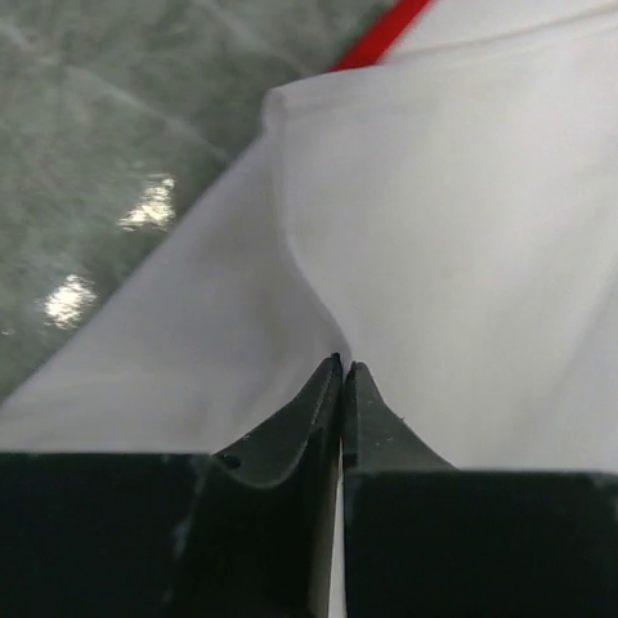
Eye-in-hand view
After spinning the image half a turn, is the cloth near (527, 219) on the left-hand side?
yes

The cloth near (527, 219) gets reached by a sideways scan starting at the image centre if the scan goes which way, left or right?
right

